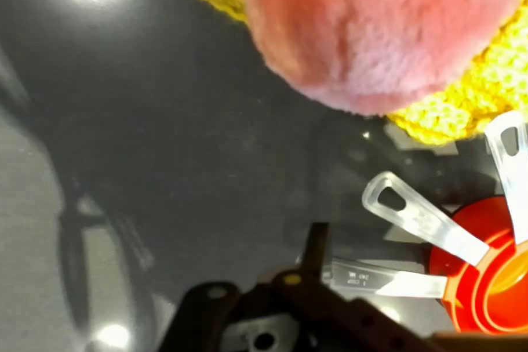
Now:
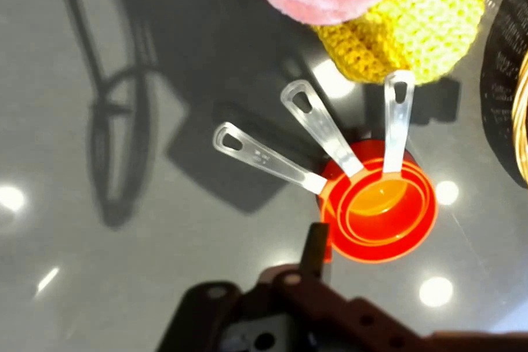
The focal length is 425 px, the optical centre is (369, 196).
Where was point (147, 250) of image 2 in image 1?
out of view
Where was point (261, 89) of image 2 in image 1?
[329, 190]
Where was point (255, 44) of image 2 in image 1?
[307, 144]
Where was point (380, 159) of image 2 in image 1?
[507, 230]
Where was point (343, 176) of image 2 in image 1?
[466, 266]
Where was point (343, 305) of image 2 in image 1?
on the gripper
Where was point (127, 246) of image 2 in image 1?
out of view
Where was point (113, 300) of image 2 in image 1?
out of view
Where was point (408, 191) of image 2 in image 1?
out of view
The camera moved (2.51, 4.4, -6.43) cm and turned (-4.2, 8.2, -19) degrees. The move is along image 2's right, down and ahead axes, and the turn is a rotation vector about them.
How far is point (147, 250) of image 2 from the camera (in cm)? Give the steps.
In image 1: out of view, so can't triangulate
Depth ~ 35.7 cm
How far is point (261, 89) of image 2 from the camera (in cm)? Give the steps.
In image 1: (329, 190)
Lens distortion: small
With the camera's turn undone = (329, 190) rotated by (4.2, -8.2, 19) degrees = (277, 135)
Shift in y = 135 - 89 = 46 px
Pixels from centre = 135 - 196 = -61 px
Depth = (focal length * move down - pixels from centre * move ahead) / shift = (425 * 4.4 - (-61) * (-6.43)) / 46 = (1870 - 392.23) / 46 = 1477.77 / 46 = 32.1 cm
